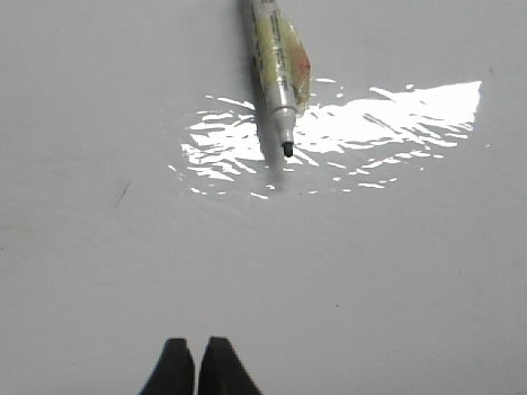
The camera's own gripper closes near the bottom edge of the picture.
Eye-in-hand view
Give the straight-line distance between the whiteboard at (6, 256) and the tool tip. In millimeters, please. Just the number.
184
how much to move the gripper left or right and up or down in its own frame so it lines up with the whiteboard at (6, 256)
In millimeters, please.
91 to the left, 40 down
